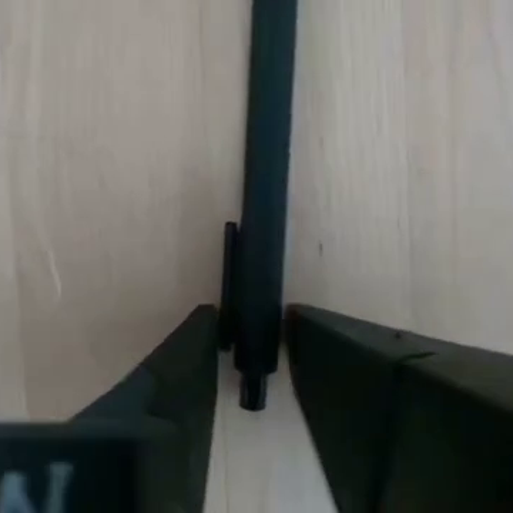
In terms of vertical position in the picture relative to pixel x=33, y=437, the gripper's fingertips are further up.
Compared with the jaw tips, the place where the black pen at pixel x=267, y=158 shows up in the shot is higher.
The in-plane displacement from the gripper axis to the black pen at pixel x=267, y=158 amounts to 2 mm to the right and 40 mm up.
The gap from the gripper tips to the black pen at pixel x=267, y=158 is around 40 mm.
